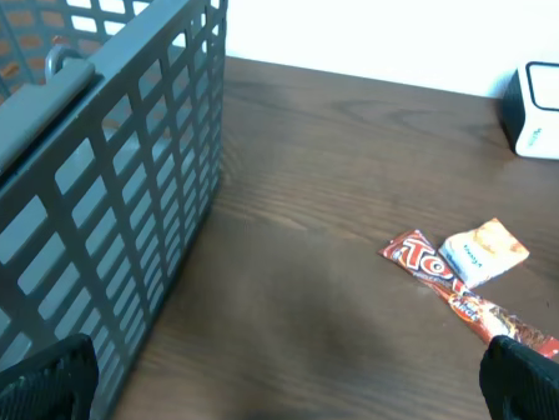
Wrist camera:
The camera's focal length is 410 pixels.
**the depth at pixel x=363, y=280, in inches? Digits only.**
16.3

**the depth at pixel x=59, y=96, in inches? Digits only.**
5.1

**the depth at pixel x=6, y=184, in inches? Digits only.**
4.7

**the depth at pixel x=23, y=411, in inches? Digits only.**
2.9

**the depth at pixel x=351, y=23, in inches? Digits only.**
24.2

